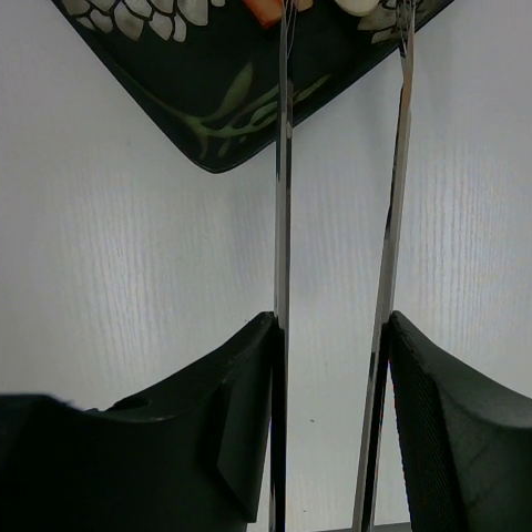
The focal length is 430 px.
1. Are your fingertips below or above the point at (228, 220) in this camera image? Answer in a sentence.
In the camera image, the fingertips are below the point at (228, 220).
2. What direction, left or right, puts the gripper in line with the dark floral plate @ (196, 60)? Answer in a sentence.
The dark floral plate is positioned to the gripper's left.
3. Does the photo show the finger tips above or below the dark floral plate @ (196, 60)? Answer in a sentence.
The finger tips appear below the dark floral plate @ (196, 60) in the photo.
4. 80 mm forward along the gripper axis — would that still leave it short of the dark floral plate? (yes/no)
yes
